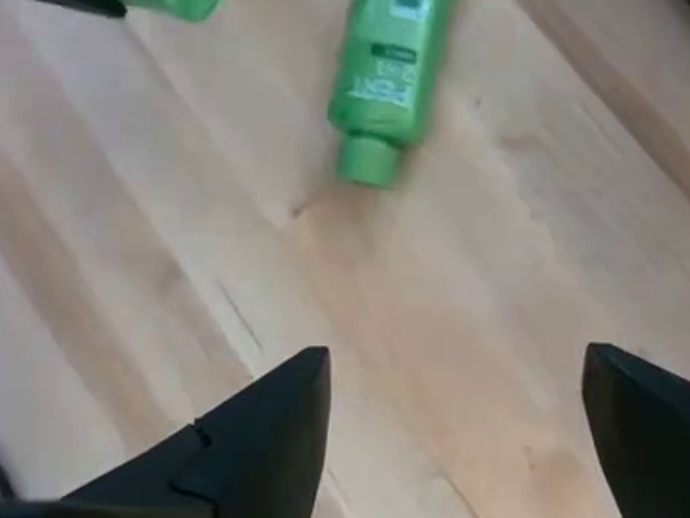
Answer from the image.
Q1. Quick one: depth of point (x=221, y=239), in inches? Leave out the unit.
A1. 10.6

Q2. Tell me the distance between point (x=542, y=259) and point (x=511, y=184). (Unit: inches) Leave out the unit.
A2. 1.2

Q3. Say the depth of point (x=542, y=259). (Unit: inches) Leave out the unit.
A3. 8.6

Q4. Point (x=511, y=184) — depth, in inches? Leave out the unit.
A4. 8.8

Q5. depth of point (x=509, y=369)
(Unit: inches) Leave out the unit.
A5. 8.7

